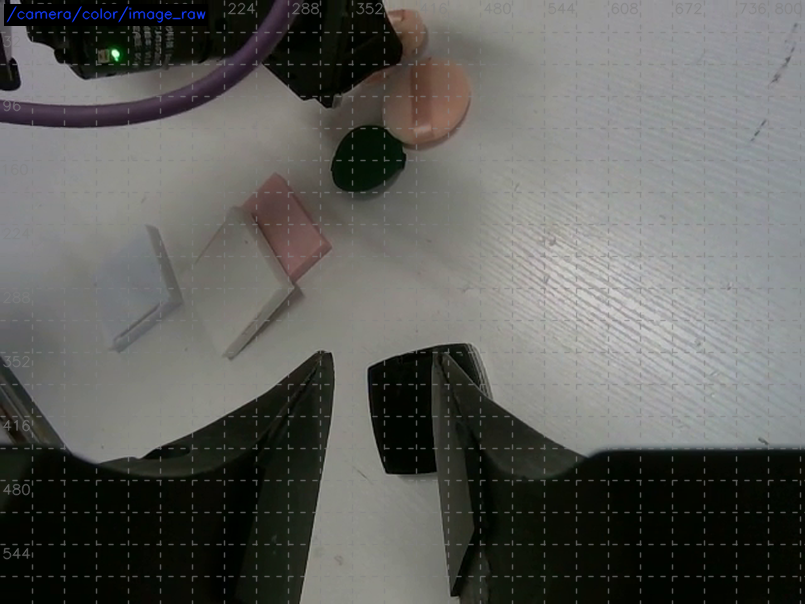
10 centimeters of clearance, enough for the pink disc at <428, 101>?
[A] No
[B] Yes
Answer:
B
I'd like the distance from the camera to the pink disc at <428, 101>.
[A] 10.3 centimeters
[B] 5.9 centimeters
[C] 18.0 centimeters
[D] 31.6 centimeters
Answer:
D
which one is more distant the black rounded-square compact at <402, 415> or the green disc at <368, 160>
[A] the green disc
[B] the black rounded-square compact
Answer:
A
